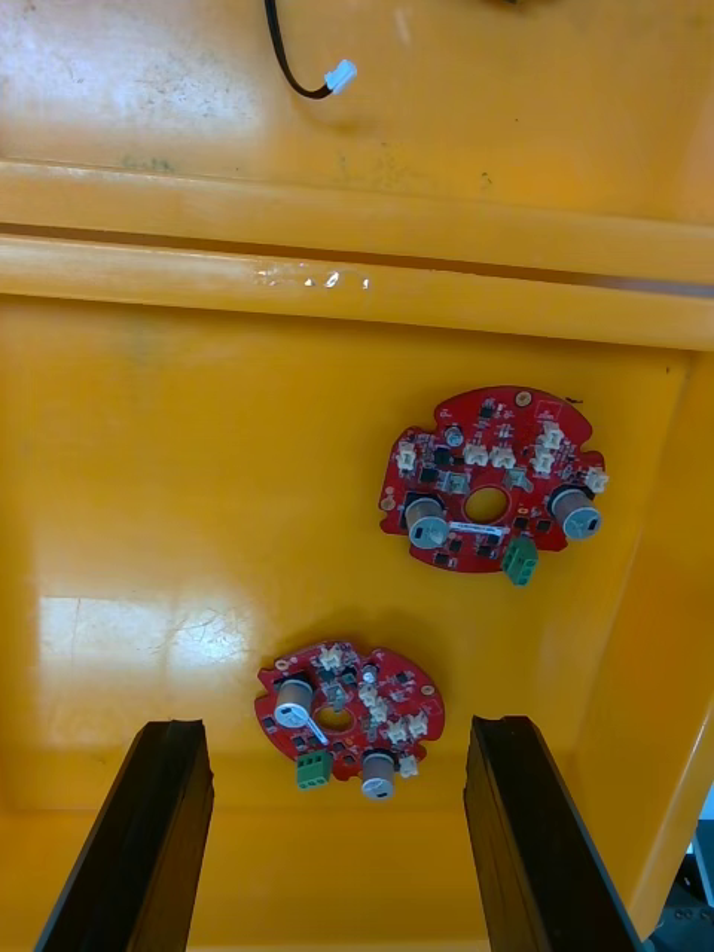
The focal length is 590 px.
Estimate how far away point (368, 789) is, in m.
0.284
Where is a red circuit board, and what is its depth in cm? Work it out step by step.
Location: (402, 689)
Edge pixels: (262, 730), (435, 685)
Size in the image = √((435 − 262)² + (730 − 685)²) = 179 px
Actual size ≈ 9.0 cm
Distance from the camera = focal length × actual size ÷ size in the image = 590 × 9.0 ÷ 179 = 29.7 cm
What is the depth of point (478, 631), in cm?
28.4
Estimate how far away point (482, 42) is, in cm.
19.6
